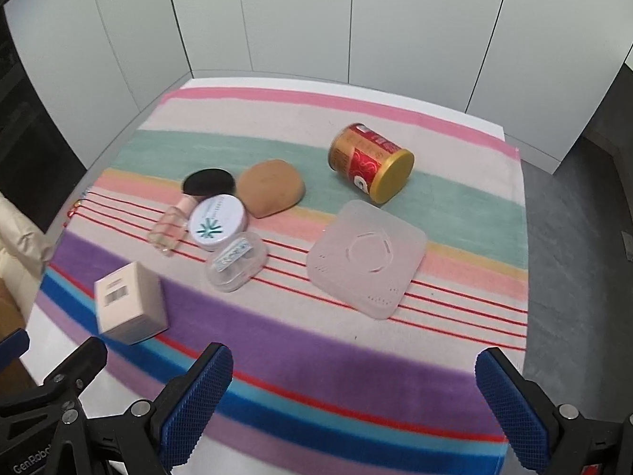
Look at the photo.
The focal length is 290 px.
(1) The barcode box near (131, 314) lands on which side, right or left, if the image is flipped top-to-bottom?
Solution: left
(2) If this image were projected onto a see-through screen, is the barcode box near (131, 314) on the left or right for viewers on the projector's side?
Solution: left
